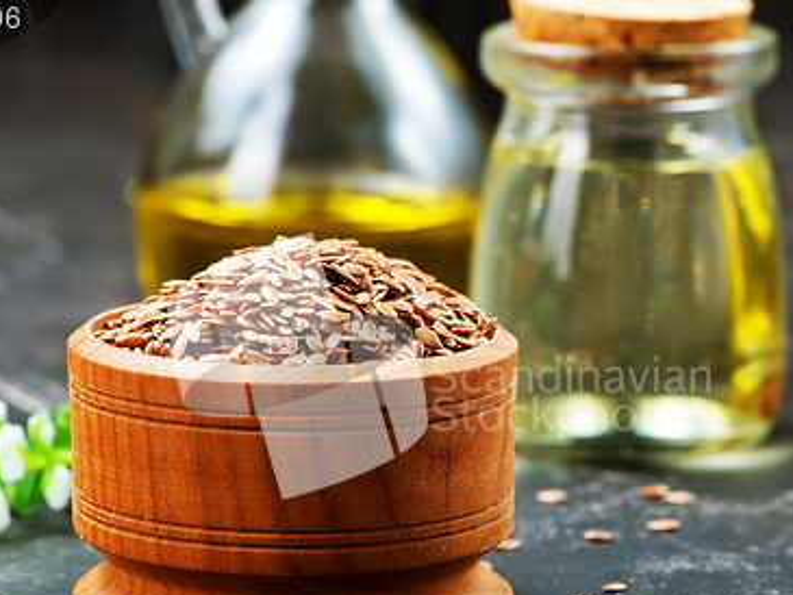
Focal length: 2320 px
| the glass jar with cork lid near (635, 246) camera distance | 44 centimeters |
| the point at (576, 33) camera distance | 44 centimeters |
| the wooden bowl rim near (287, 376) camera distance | 33 centimeters |
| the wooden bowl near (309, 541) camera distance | 34 centimeters |
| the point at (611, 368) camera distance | 44 centimeters |
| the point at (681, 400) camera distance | 45 centimeters |
